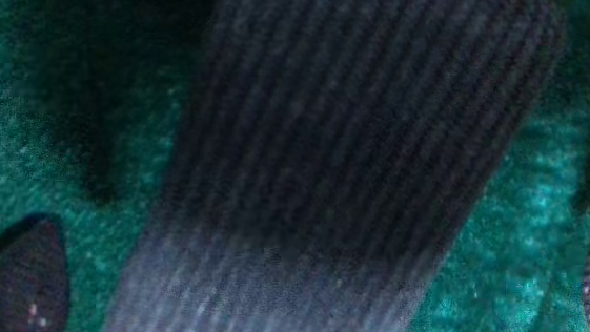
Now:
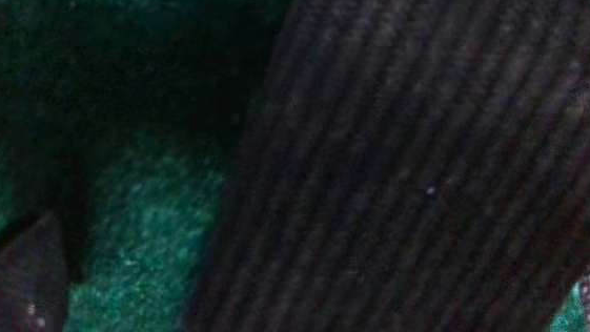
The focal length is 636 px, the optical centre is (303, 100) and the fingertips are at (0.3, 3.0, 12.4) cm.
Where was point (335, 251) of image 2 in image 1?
[276, 153]
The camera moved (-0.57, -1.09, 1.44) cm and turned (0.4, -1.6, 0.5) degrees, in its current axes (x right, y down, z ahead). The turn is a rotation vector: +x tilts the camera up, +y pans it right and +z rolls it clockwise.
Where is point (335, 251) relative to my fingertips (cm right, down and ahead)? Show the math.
In image 1: (276, 153)
Lens distortion: small
Corrected for the turn = (276, 153) rotated by (-0.4, 1.6, -0.5) degrees = (294, 158)
Shift in y = 158 - 251 = -93 px
Pixels from centre = 158 - 100 = 58 px
Depth = (focal length · move down - pixels from centre · move ahead) / shift = (636 · (-1.09) - 58 · 1.44) / (-93) = (-693.24 - 83.52) / (-93) = -776.76 / (-93) = 8.4 cm
Right of the camera = (x - centre x) · depth / focal length = (335 - 303) · 8.4 / 636 = 0.4 cm
Down from the camera = (y - centre y) · depth / focal length = (251 - 100) · 8.4 / 636 = 2.0 cm
Offset = (right, down, depth) - fingertips = (0.4, 2.0, 8.4) - (0.3, 3.0, 12.4) = (0.1, -1.0, -4.0) cm
If I closed now, would that point be between the fingertips? no
